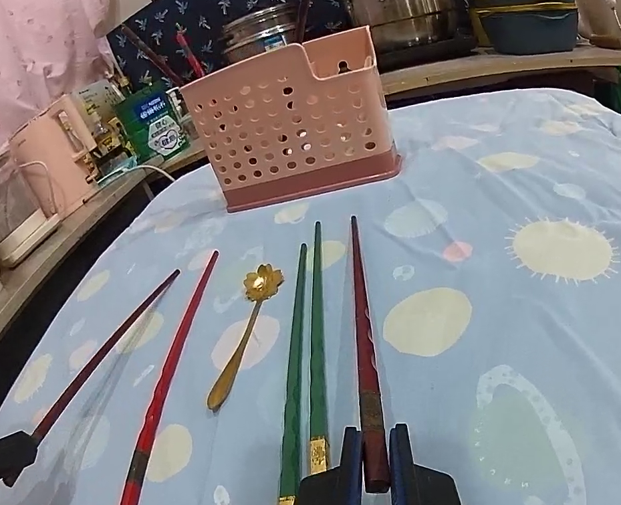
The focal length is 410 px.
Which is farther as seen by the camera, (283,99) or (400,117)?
(400,117)

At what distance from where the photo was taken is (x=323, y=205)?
14.06 inches

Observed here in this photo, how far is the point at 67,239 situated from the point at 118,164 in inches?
19.89

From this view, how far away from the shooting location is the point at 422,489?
0.078 meters

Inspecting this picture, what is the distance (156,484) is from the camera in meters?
0.172

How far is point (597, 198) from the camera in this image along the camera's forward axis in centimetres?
23.7

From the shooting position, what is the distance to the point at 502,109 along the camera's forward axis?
47.9 cm

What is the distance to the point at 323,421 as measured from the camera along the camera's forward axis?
0.167 metres

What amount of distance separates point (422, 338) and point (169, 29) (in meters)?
1.455

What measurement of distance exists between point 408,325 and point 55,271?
63.4 centimetres

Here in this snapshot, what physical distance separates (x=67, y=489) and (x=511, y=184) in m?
0.367

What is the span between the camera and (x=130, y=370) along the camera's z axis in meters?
0.266

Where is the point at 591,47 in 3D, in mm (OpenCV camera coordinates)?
(607, -525, 720)

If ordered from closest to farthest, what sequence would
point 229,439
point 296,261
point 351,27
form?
point 229,439, point 296,261, point 351,27

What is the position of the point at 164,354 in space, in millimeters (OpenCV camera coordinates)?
(-101, 65, 264)

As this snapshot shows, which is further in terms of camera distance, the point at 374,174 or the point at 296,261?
the point at 374,174

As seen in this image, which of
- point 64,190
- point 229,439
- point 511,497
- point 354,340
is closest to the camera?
point 511,497

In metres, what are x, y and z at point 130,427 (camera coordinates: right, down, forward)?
(-0.112, 0.097, 0.216)

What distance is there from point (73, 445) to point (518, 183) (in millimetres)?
366

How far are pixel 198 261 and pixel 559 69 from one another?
0.730 meters

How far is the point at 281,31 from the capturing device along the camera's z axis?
97.5cm

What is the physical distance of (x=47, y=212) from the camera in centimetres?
78.4

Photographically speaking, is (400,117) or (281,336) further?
(400,117)
